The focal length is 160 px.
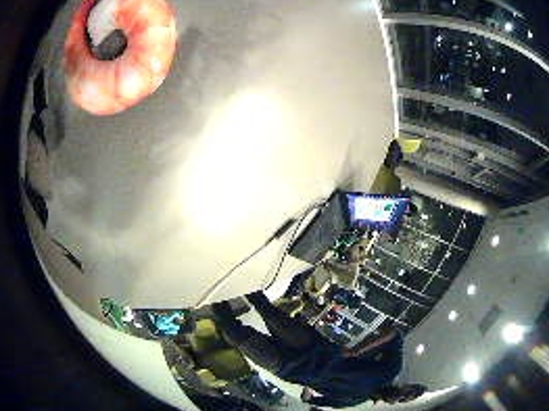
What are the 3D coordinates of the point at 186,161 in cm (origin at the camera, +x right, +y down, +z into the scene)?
(-10.9, -4.6, 17.9)

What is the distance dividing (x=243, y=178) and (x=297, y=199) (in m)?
0.167

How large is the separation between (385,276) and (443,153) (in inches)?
177.31

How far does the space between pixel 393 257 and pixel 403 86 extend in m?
5.381

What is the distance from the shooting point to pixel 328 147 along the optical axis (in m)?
0.350

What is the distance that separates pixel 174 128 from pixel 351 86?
39.4 cm

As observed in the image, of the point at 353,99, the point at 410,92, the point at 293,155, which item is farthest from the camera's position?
the point at 410,92

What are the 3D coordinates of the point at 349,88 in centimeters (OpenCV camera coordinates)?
(18.1, -27.7, 28.1)

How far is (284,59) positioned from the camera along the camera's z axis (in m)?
0.162

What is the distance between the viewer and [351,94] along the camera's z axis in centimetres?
29.8

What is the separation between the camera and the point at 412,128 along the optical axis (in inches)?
81.96

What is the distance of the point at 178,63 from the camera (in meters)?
0.105

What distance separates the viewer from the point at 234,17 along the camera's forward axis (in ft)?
0.309

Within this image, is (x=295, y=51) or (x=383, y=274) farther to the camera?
(x=383, y=274)

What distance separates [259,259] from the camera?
408 millimetres

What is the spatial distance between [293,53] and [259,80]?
3.03 inches

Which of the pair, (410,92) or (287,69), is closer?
(287,69)

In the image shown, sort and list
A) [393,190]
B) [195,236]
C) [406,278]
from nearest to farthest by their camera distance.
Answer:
1. [195,236]
2. [393,190]
3. [406,278]

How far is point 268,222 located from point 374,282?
6554 mm

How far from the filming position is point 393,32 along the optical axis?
0.696 m

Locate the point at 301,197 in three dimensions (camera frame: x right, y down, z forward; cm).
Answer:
(6.5, -1.9, 38.4)

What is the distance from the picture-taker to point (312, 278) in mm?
3142

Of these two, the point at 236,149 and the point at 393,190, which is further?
the point at 393,190
